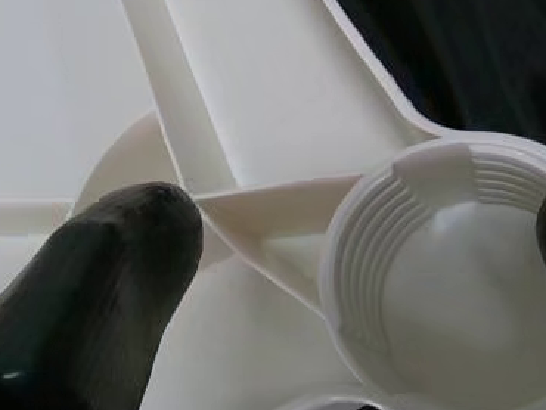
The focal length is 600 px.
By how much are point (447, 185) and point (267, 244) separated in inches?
1.84

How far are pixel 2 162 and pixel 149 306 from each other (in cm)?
16.4

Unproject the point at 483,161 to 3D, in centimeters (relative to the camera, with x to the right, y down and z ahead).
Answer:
(4.1, -0.8, 11.3)

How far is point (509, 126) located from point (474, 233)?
0.176 feet

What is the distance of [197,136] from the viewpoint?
0.567 feet

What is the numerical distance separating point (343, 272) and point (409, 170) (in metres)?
0.024

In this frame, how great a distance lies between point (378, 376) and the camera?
4.51 inches

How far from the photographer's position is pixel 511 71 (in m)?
0.163

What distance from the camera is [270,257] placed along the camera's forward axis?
0.463 ft

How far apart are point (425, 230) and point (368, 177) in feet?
0.063

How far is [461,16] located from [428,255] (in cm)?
9.0

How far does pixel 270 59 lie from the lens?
0.180 meters

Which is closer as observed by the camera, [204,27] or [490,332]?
[490,332]

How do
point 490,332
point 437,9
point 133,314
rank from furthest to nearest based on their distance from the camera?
point 437,9
point 490,332
point 133,314

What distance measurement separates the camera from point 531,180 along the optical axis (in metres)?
0.109

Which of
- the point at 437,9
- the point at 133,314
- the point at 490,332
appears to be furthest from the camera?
the point at 437,9

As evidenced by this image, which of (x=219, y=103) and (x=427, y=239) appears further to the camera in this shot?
(x=219, y=103)

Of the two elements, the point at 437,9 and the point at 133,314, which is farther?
the point at 437,9

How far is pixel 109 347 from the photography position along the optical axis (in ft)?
0.235

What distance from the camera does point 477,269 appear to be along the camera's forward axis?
117mm

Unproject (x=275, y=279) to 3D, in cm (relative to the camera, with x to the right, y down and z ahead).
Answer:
(0.1, 1.7, 13.6)

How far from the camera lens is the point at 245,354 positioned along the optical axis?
5.27 inches

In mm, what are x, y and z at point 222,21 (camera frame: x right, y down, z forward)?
(-17, -61, 195)
